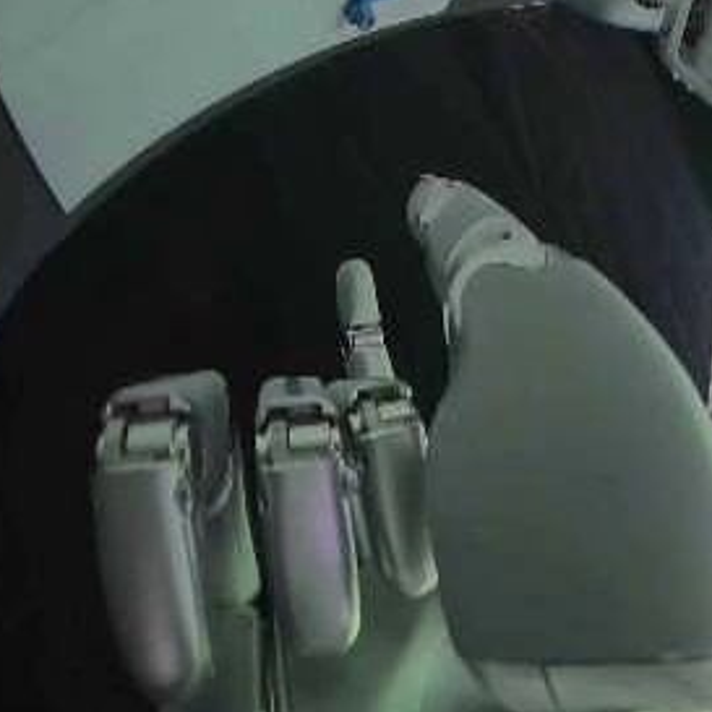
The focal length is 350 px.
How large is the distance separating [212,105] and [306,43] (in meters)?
0.081

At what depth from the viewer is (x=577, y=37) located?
1.102m

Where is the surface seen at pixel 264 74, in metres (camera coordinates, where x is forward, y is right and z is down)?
(0.234, -0.078, -0.166)

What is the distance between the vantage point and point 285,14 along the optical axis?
0.634 ft

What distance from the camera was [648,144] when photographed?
119.4 centimetres

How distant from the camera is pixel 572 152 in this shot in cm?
91.5

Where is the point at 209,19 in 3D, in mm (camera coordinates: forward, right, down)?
(156, -90, -143)

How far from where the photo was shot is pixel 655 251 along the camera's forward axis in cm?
105.5

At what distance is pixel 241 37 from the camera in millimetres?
186

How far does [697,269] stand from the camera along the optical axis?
1.227 meters

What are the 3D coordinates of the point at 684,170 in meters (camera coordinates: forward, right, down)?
(1.378, 1.952, -0.945)

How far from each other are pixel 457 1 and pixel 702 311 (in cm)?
187.8

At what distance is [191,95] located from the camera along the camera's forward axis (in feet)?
0.647

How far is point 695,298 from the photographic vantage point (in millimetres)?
1164

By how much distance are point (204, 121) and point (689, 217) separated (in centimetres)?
225.6

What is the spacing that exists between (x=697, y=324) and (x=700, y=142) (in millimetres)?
1393

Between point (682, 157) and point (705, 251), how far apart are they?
1.765 feet
